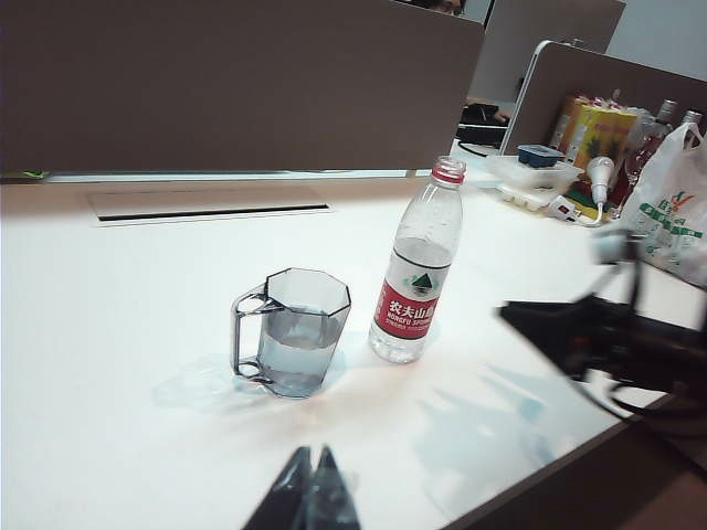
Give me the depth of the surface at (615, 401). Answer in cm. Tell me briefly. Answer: Depth: 58.5 cm.
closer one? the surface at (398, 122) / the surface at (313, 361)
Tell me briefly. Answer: Should be the surface at (313, 361).
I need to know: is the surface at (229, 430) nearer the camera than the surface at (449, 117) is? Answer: Yes.
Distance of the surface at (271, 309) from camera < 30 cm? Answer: No.
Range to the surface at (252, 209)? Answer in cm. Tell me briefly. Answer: 85.0 cm or so.
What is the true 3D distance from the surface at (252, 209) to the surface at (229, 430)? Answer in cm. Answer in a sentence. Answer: My estimate is 48.5 cm.
